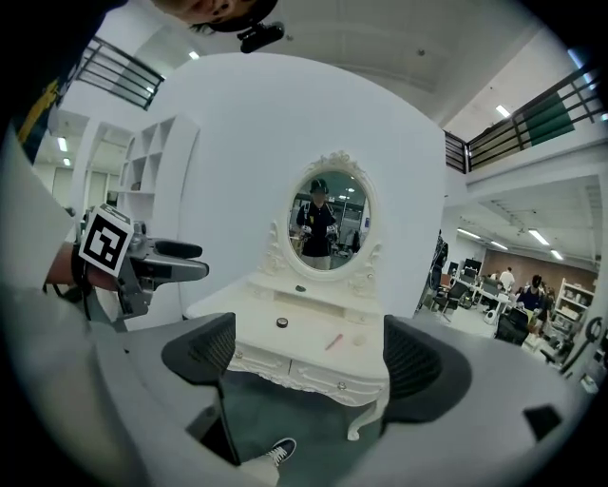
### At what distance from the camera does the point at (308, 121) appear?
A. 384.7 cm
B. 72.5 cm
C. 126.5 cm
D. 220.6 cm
B

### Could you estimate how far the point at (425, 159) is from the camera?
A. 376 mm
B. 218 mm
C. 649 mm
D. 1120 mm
C

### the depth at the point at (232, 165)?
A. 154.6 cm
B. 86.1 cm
B

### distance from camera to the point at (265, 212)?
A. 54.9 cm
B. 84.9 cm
B

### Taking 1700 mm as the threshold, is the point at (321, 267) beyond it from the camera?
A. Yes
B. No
B

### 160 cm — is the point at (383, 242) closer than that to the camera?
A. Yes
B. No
A

